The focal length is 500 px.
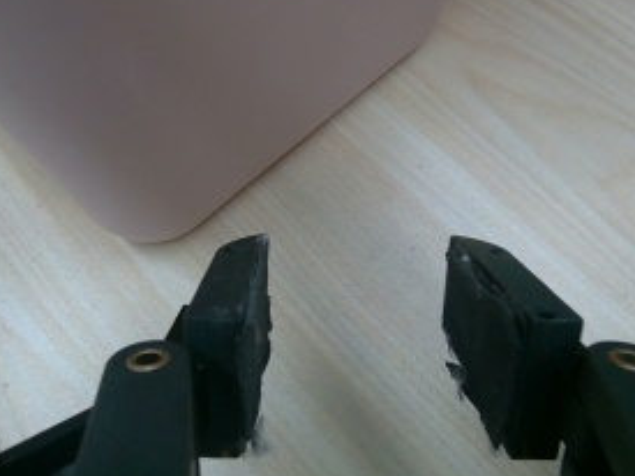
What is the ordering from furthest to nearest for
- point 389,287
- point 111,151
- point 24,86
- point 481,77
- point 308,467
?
point 481,77 > point 389,287 > point 308,467 > point 111,151 > point 24,86

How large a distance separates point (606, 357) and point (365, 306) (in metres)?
0.085

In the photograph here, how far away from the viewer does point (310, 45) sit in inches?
5.33

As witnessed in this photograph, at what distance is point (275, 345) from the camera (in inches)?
5.69

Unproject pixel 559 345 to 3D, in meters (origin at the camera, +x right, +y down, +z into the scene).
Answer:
(0.035, 0.015, 0.072)

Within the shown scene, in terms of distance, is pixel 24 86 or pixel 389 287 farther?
pixel 389 287

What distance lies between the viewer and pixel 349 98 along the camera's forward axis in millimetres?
174

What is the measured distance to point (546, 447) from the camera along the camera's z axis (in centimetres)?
7.7

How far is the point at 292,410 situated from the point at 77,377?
0.061 m

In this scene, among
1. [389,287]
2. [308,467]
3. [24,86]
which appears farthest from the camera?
[389,287]

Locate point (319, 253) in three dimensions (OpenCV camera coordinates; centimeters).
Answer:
(0.1, 0.5, 15.6)

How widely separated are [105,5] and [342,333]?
101mm

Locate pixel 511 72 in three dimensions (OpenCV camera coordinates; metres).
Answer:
(0.072, -0.061, 0.187)

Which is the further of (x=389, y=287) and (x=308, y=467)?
(x=389, y=287)

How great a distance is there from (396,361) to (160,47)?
101 mm

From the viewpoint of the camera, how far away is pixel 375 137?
174 millimetres

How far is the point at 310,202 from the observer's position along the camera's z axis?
163mm

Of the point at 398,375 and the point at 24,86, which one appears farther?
the point at 398,375

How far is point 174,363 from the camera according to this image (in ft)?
0.222

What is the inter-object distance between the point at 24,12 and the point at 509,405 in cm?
9.5

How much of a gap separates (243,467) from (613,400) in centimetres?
9.9

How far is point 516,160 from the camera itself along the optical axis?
17.1 cm

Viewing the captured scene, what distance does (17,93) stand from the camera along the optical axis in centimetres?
8.8
